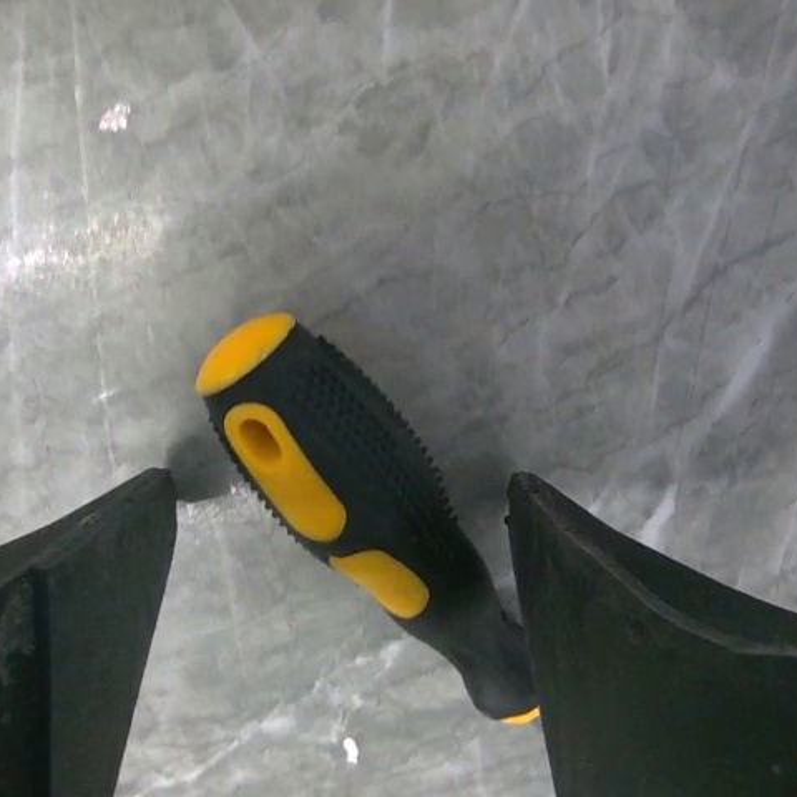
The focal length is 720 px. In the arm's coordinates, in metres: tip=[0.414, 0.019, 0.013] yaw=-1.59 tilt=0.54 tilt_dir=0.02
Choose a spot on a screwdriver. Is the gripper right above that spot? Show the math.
Screwdriver: at (314, 432)
Spot straight below the gripper: (338, 485)
Error right in the image: about -0.002 m
Error up in the image: about 0.022 m
Image right, in the arm's axes = (cos(yaw), sin(yaw)) = (cos(-1.59), sin(-1.59)) = (-0.019, -1.000)
Image up, in the arm's axes = (-sin(yaw), cos(yaw)) = (1.000, -0.019)
Move = error right * image right + error up * image up = -0.002 * (-0.019, -1.000) + 0.022 * (1.000, -0.019) = (0.022, 0.002) m
Goal = tip + move = (0.414, 0.019) + (0.022, 0.002) = (0.436, 0.021) m
Distance to move = sqrt(0.022^2 + 0.002^2) = 0.022 m
Lined up (within 0.02 m)? 0.022 >= 0.02, so no
